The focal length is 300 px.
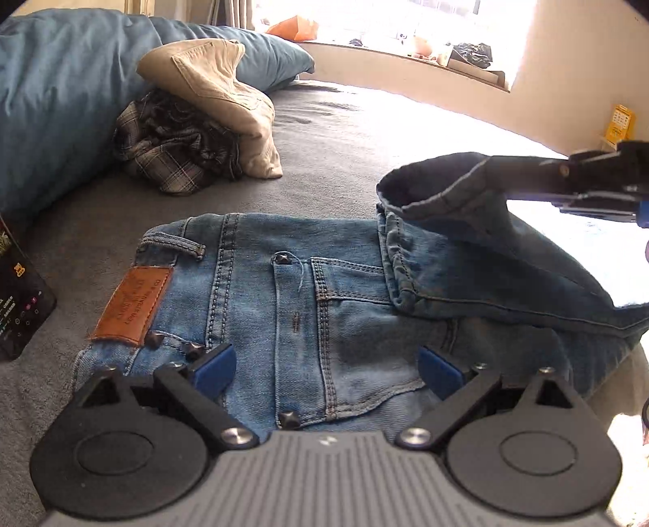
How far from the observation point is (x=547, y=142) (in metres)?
1.253

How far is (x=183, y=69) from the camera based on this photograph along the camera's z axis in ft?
0.778

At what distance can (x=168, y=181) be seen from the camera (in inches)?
10.73

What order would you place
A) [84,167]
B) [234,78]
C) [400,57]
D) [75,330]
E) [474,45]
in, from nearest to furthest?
1. [75,330]
2. [84,167]
3. [234,78]
4. [400,57]
5. [474,45]

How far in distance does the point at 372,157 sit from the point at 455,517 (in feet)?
1.383

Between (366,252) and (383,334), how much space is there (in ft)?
0.247

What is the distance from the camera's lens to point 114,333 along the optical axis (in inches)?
5.04

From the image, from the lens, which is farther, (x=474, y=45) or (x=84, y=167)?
(x=474, y=45)

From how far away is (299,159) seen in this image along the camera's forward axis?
36.8cm

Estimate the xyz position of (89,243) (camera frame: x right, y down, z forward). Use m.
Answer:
(-0.223, -0.033, 0.219)

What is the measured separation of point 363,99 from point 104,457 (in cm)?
81.8

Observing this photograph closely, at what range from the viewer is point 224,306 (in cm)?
17.1

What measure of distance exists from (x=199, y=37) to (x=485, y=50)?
1825mm

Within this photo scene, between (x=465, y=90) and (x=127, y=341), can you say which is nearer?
(x=127, y=341)

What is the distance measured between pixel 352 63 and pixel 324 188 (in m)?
1.325

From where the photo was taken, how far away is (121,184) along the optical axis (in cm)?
28.5

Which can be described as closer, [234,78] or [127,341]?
[127,341]

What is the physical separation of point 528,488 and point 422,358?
0.298 ft

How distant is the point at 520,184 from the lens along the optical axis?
111mm

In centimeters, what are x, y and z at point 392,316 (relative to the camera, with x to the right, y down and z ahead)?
(4.1, 2.5, 18.8)

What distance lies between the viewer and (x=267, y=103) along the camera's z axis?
39.0 centimetres

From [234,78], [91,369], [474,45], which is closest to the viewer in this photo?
[91,369]

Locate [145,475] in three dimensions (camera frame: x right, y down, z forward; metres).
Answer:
(-0.036, 0.039, 0.042)
